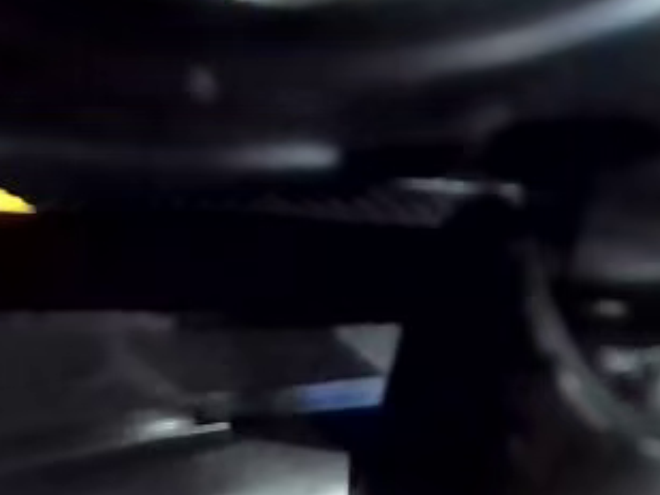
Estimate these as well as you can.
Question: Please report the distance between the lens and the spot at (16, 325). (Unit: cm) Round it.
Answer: The spot at (16, 325) sits about 6 cm away.

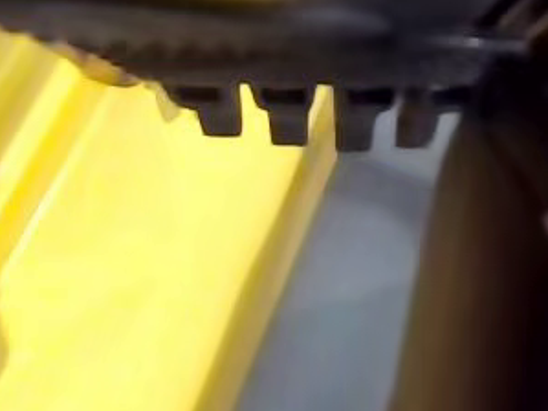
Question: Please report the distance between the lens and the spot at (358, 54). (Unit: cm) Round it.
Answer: The spot at (358, 54) sits about 6 cm away.

